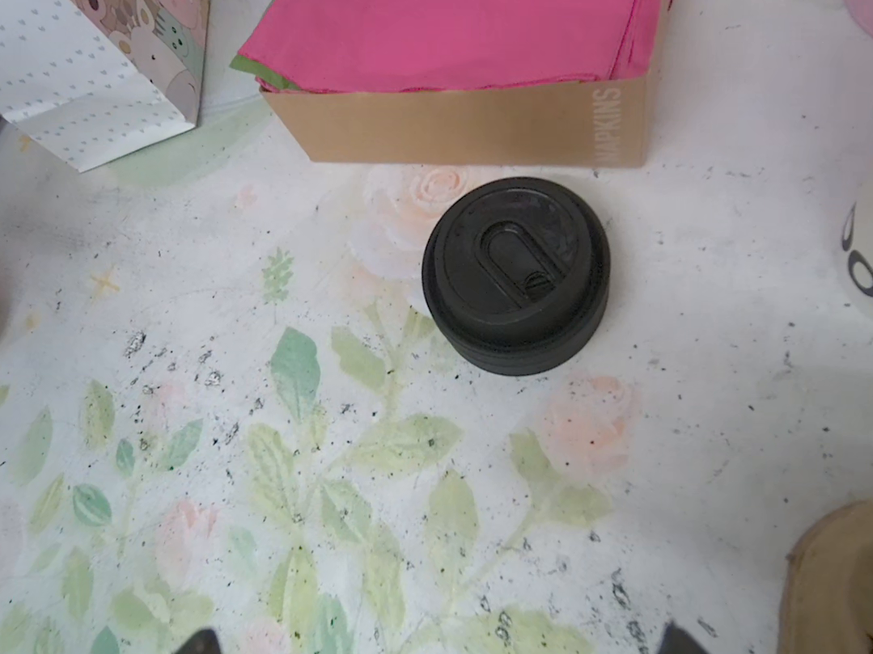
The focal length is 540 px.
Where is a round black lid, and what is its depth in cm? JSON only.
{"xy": [514, 264], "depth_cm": 25.0}
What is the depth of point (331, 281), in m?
0.321
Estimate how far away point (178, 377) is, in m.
0.333
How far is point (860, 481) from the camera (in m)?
0.217
